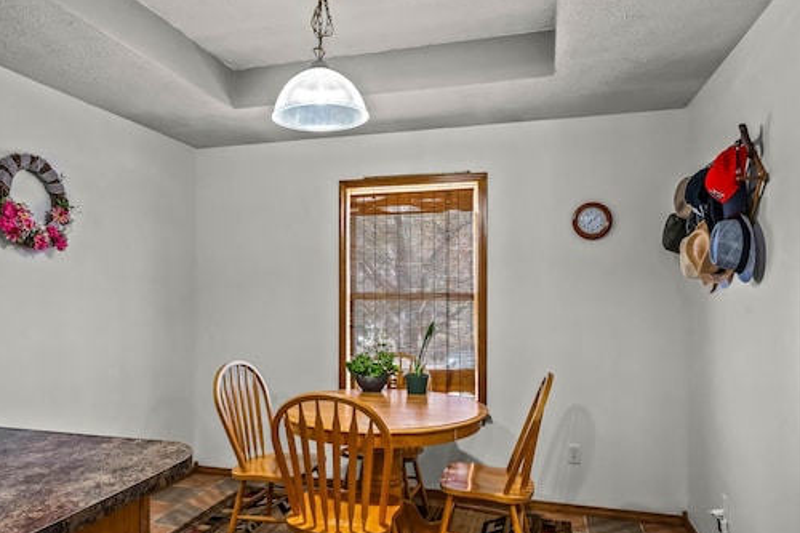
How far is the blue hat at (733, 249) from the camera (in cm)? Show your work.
Edges: (742, 215), (742, 282)
Physical size ≈ 25.6 cm
Size in pixels = 282 - 215 = 67 px
Focal length ≈ 590 px
Depth = focal length · physical size / size in pixels = 590 · 25.6 / 67 = 225.4 cm
